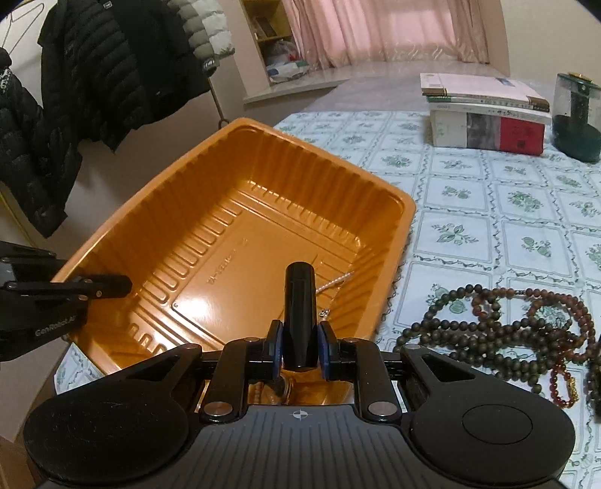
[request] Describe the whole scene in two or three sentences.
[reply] A black gripper holds a black cylinder in front of a tilted orange plastic bin, with a second black gripper at the left edge by the bin's rim. On the right, a table with a floral cloth holds strings of brown and dark beads, a stack of books and a dark jar. Dark puffy jackets hang at the upper left, and a pink curtain is in the background.
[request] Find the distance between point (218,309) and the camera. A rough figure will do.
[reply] 224 mm.
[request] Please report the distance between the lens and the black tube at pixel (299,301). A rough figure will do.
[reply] 137 mm.
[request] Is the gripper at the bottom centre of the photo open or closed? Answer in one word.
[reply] Closed
